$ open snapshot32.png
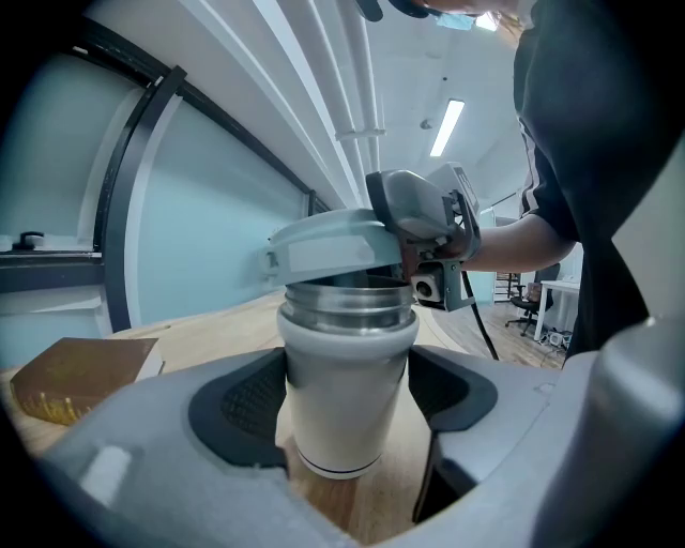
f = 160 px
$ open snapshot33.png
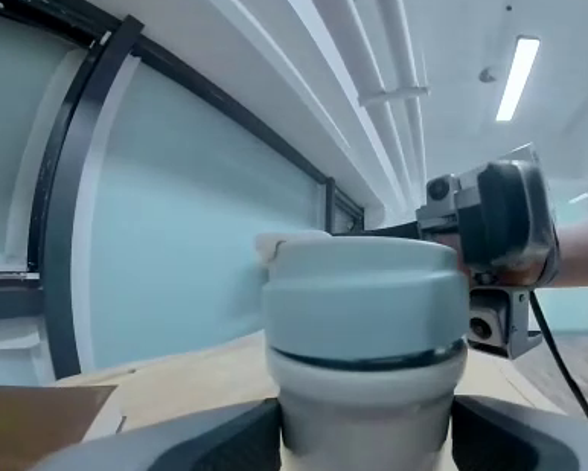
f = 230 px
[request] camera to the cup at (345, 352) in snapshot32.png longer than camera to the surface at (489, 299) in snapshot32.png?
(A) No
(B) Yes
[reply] A
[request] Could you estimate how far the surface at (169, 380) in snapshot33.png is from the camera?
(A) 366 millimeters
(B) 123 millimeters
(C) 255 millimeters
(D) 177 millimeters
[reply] A
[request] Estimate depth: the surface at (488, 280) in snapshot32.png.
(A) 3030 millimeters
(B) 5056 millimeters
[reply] A
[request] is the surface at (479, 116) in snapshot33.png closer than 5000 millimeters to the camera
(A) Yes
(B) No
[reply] A
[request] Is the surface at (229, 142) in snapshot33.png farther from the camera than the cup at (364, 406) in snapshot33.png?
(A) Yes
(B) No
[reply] A
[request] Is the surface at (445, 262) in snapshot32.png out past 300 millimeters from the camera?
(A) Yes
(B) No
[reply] B
